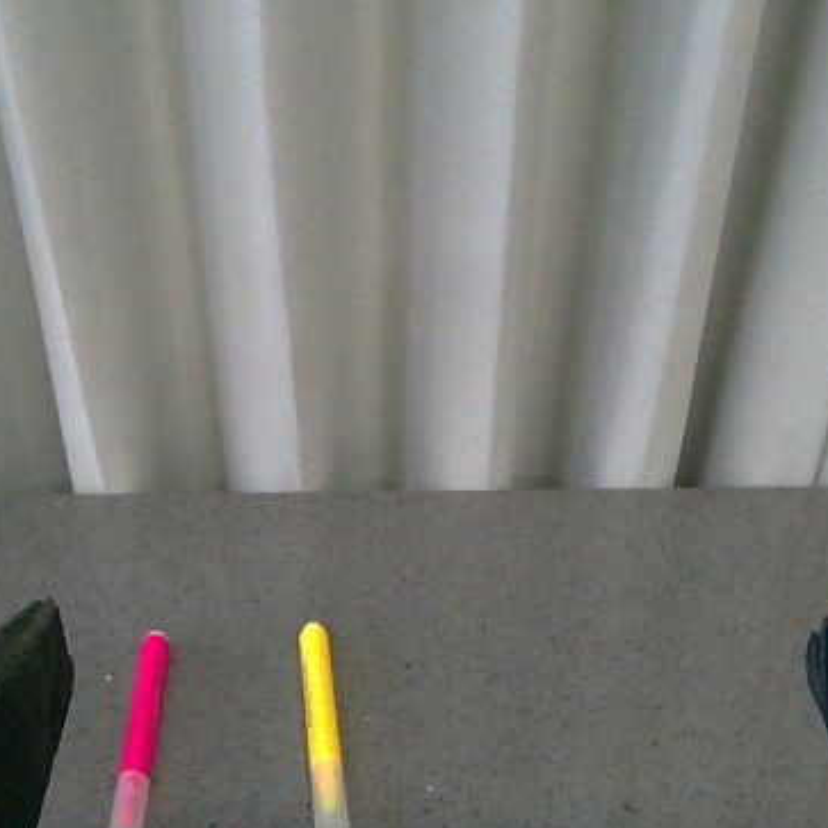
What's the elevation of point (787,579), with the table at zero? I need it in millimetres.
0 mm
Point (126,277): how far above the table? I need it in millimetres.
159 mm
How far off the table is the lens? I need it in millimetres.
358 mm
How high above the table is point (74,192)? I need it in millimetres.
225 mm
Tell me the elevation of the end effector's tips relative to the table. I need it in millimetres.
291 mm
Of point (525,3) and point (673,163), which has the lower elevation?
point (673,163)
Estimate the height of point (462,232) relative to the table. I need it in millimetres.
193 mm
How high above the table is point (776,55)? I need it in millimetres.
296 mm
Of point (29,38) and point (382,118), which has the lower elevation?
point (382,118)
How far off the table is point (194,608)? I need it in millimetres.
0 mm
